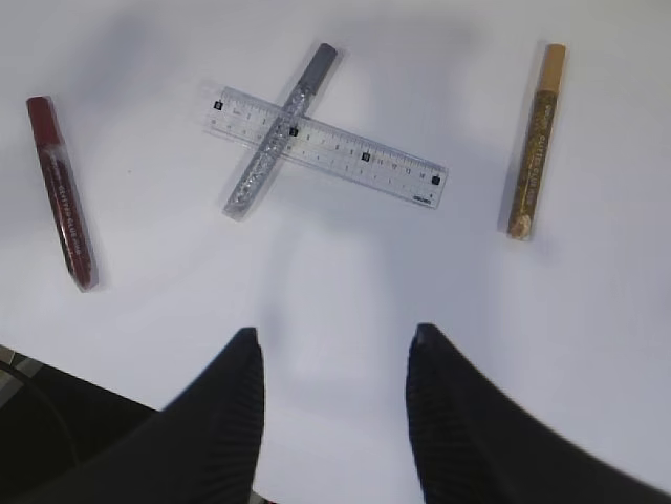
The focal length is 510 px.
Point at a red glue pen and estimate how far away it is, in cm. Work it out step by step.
Pixel: (62, 189)
Edge pixels: (37, 97), (88, 288)
Size in pixels = √((88 - 37)² + (288 - 97)²) = 198 px
Physical size ≈ 13.0 cm
Distance = focal length · physical size / size in pixels = 510 · 13.0 / 198 = 33.5 cm
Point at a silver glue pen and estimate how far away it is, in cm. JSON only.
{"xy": [280, 130], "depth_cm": 34.3}
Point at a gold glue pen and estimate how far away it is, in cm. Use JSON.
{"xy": [537, 138], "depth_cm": 33.8}
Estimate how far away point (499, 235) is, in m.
0.347
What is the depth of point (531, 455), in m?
0.069
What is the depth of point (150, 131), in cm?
35.0
